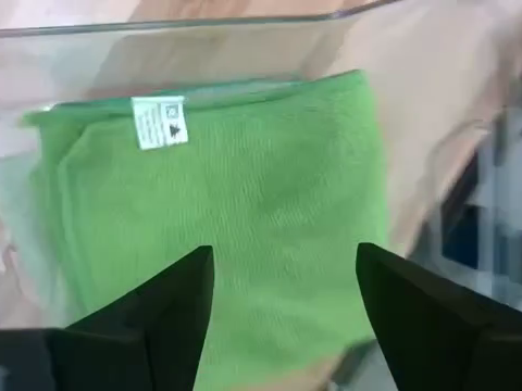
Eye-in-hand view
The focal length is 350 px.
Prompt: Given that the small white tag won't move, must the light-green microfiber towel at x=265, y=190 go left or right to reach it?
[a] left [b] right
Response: a

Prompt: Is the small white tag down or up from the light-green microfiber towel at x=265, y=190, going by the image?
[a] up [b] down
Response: a

